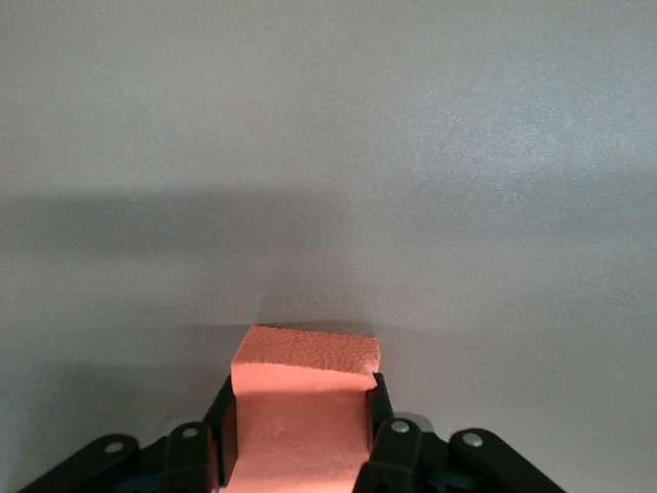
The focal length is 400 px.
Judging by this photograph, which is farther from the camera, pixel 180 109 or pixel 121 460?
pixel 180 109

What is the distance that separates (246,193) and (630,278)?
7.24 inches

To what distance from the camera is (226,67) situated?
175mm

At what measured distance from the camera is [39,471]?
0.695 feet

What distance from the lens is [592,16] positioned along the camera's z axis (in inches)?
6.56

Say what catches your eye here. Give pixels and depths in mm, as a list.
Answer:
- orange block [301, 421]: 143 mm

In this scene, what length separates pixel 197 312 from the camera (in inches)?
7.63

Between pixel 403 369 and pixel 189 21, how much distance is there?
0.188m

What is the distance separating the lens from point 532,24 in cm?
16.8

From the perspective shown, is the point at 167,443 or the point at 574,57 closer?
the point at 167,443

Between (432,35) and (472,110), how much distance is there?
36 millimetres

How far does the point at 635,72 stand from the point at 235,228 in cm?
18.9

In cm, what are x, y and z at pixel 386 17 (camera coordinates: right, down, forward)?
(2.4, -9.9, 16.9)

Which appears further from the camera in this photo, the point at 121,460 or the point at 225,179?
the point at 225,179

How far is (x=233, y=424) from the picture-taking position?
134 mm

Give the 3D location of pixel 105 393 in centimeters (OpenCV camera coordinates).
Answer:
(-11.6, 7.5, 20.3)

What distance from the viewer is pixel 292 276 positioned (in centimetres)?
18.9

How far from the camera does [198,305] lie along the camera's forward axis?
0.634ft
